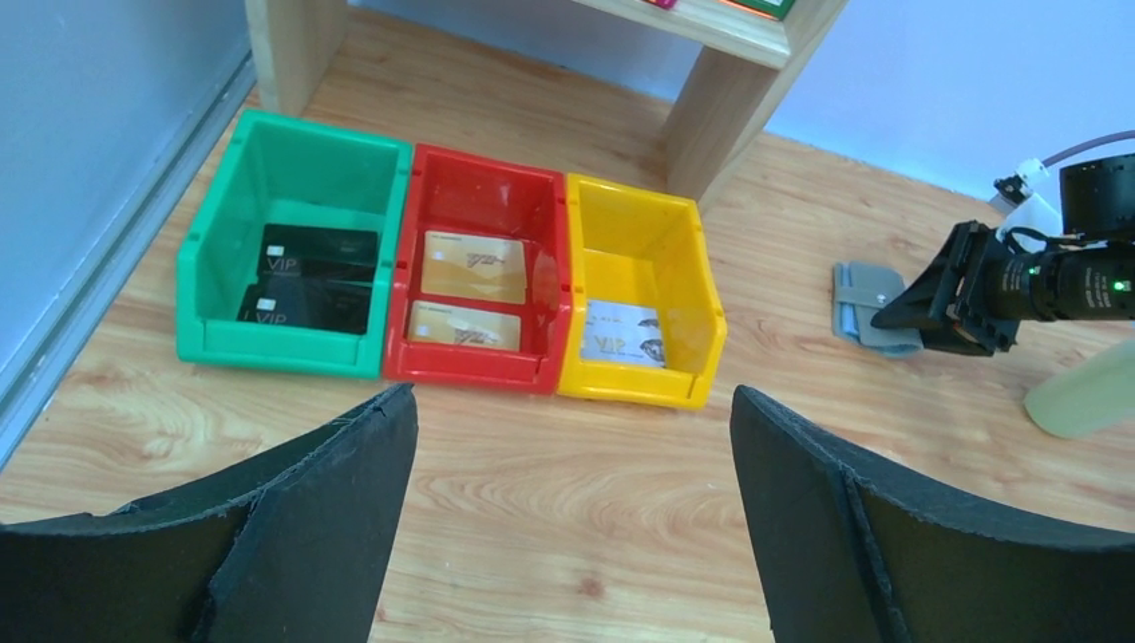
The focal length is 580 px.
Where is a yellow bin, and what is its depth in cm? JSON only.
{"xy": [710, 322], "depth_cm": 44.2}
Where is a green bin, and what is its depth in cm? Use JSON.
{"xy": [214, 267], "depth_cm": 37.1}
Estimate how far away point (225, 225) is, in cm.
38.1
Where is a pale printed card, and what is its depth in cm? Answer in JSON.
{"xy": [623, 335], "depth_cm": 49.4}
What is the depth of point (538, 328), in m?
0.433
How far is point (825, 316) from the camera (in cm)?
59.5
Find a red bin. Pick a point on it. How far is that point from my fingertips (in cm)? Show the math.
Where the fingertips would meet: pixel (572, 395), depth ≈ 14.9 cm
Red bin: pixel (402, 335), depth ≈ 38.1 cm
Ahead = object depth - fingertip depth = 38.1 - 14.9 = 23.2 cm
Right of the fingertips ≈ -11.4 cm
Down from the fingertips ≈ -1.2 cm
Total distance = √(ahead² + right² + down²) = √(23.2² + (-11.4)² + (-1.2)²) = 25.9 cm
